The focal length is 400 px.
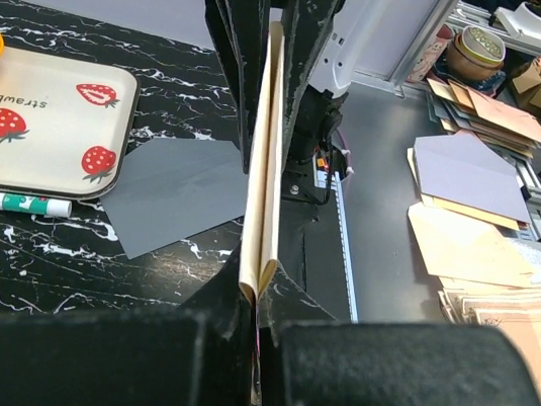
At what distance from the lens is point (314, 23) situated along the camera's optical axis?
131 millimetres

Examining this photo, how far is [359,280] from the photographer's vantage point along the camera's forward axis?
53.5cm

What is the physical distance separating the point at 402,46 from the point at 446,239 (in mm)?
441

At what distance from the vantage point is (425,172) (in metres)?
0.70

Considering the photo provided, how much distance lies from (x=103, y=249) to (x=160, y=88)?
0.31 meters

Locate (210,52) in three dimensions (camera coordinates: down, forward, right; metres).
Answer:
(-0.291, 0.756, -0.115)

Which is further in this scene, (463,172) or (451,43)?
(451,43)

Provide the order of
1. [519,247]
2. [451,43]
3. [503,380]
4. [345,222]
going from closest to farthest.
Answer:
[503,380] → [345,222] → [519,247] → [451,43]

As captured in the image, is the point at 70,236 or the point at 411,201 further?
the point at 411,201

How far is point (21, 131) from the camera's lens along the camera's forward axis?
51.9cm

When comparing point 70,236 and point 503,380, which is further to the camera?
point 70,236

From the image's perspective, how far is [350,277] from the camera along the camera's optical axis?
534 mm

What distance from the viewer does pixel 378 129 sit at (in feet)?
2.50

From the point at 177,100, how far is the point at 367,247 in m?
0.38

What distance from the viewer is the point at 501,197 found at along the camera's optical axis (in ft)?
2.35

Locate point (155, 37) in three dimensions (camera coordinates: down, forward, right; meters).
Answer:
(-0.309, 0.730, -0.216)

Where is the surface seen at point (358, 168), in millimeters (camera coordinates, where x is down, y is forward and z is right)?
(-59, 674, 150)

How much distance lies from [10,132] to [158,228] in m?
0.24

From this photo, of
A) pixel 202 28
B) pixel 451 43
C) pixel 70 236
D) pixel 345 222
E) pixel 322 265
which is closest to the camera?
pixel 70 236

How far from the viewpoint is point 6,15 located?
64.8 cm

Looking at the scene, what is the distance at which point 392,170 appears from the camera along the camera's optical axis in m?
0.70

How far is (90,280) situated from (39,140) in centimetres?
21.9

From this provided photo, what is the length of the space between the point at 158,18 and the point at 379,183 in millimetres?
530
